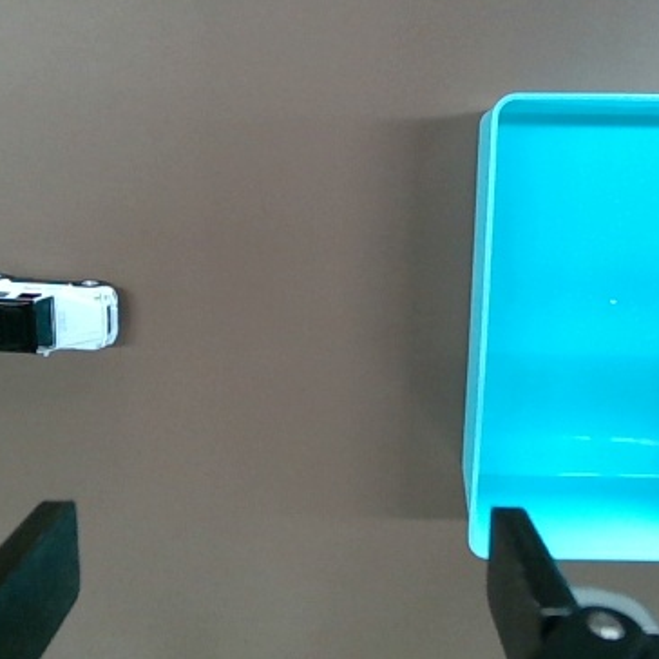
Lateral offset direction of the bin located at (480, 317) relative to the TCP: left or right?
right

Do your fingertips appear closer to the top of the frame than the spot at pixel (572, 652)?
yes

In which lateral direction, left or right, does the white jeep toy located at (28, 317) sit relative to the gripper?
left

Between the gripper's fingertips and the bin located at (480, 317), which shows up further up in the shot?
the bin located at (480, 317)

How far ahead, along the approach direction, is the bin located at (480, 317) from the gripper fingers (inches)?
12.4

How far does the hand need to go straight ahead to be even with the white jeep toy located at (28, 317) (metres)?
0.357

